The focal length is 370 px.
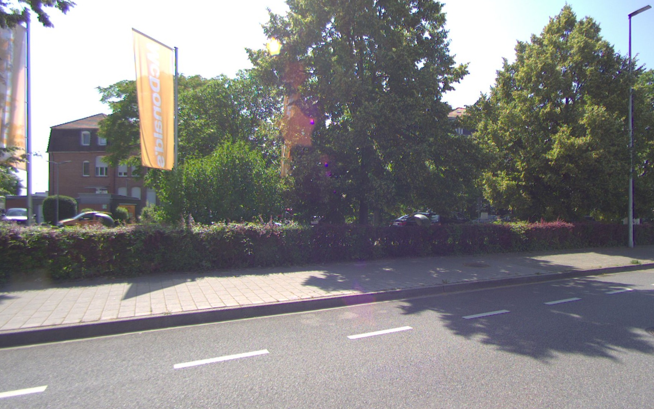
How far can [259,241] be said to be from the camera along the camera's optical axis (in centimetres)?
874

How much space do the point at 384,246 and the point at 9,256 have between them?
8.26 m

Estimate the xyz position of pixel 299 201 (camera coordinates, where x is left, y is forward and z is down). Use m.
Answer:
(0.97, 13.25, -0.11)

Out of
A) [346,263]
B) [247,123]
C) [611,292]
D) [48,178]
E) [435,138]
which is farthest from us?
[48,178]

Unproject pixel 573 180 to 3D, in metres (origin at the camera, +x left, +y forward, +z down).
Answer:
(-10.58, 15.46, -1.00)

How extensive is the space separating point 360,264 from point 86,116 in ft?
203

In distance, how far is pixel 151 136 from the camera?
10520 mm

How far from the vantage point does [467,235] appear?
11.8 m

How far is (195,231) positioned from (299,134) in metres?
4.98

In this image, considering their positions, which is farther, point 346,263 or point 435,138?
point 435,138

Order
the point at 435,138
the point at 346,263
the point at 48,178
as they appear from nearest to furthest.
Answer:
1. the point at 346,263
2. the point at 435,138
3. the point at 48,178

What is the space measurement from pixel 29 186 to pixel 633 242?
23366 mm

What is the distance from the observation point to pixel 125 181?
53.9 m

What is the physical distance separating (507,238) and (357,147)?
613 cm

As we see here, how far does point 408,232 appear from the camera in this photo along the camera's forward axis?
35.1 ft

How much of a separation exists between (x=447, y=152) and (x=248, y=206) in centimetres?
653

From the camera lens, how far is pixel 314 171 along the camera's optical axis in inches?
453

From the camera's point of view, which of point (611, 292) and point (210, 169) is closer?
point (611, 292)

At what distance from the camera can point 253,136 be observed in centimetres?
1696

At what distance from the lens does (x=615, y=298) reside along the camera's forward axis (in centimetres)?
647

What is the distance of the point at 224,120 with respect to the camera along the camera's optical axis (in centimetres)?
1766

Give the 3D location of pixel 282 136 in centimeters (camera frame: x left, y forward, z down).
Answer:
(138, 1159, -203)
